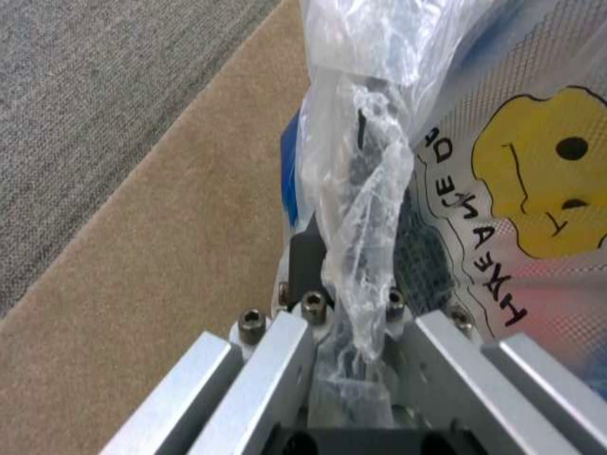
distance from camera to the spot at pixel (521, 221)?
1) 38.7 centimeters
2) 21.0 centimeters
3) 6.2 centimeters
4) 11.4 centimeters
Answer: 2
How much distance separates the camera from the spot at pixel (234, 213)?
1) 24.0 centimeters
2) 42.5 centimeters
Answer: 2
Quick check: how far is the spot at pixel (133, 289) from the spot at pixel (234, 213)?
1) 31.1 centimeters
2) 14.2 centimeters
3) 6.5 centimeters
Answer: 2
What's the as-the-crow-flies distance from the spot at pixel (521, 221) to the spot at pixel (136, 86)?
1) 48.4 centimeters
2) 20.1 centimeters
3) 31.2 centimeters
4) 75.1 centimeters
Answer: 1
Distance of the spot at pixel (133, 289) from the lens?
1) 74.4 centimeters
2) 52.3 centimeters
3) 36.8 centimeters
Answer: 3
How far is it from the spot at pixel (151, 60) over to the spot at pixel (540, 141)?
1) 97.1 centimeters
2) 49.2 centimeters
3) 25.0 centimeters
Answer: 2
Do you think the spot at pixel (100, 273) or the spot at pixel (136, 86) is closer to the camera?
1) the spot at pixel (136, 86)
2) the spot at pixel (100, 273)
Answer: 2
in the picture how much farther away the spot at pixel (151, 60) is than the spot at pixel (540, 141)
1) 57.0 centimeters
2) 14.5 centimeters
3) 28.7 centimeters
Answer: 3
